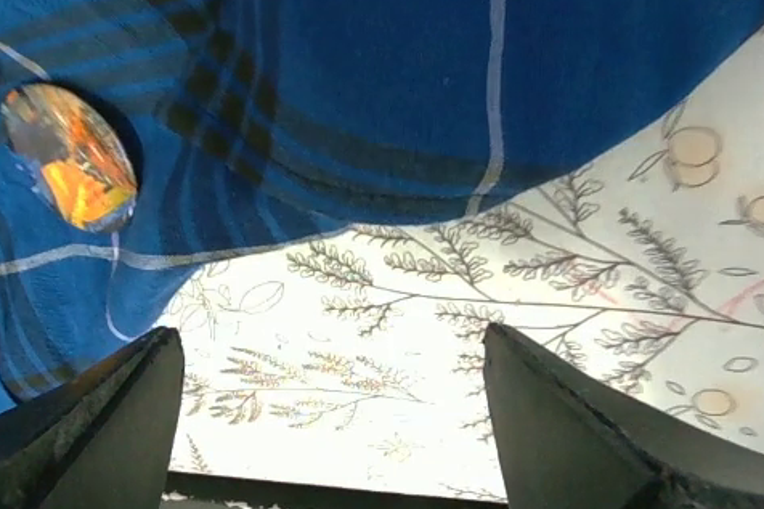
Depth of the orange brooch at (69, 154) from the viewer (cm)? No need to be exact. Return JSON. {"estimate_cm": 17}
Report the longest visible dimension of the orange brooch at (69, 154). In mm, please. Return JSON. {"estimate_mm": 41}
